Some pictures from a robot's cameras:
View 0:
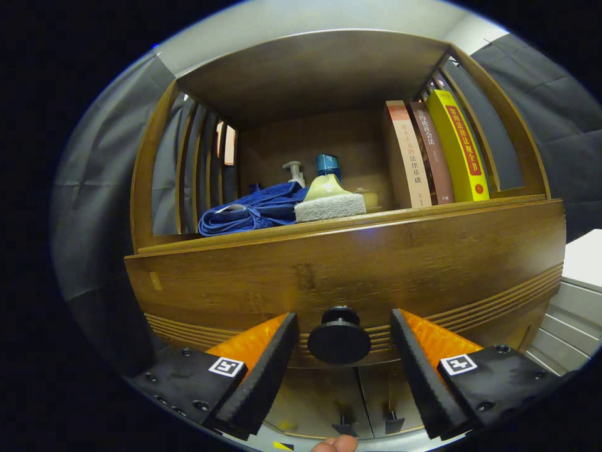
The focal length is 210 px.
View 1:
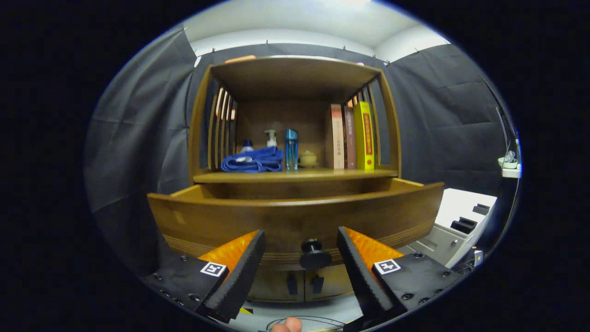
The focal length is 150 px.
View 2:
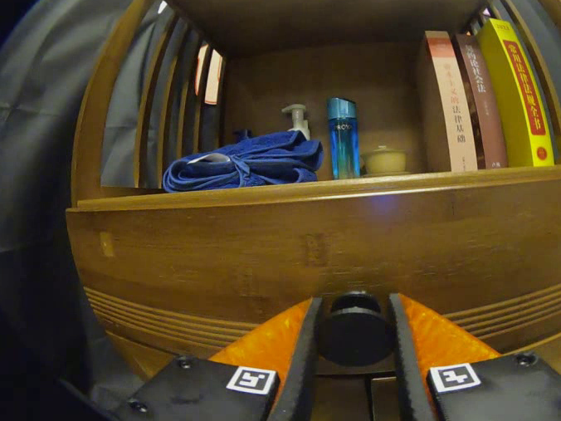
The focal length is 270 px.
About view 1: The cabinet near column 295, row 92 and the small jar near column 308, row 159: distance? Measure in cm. ~36.7cm
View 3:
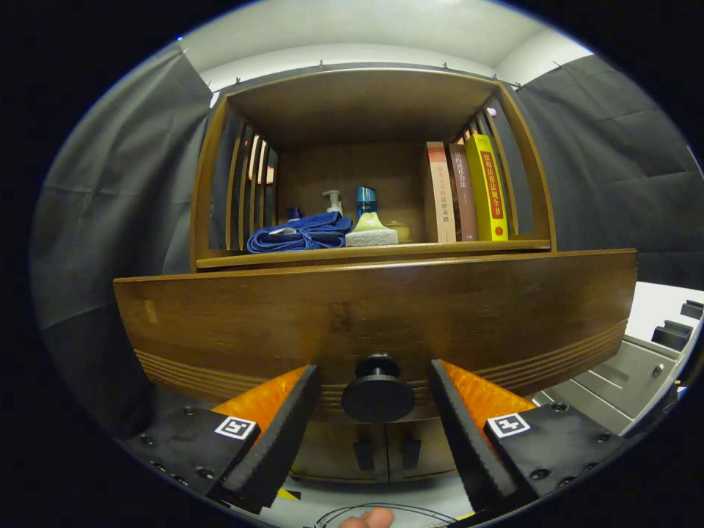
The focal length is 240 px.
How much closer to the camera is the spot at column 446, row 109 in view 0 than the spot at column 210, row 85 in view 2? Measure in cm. 25.3cm
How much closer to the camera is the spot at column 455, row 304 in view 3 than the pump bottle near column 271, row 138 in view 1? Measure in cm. 54.5cm
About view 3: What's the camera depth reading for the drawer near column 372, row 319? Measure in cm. ~14.3cm
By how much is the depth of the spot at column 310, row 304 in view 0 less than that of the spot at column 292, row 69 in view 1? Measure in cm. 27.3cm
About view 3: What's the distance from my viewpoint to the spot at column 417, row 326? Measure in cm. ~14.2cm
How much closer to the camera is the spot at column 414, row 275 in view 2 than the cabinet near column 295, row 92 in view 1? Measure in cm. 48.1cm
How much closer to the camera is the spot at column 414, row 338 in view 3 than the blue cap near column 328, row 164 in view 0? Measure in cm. 36.4cm
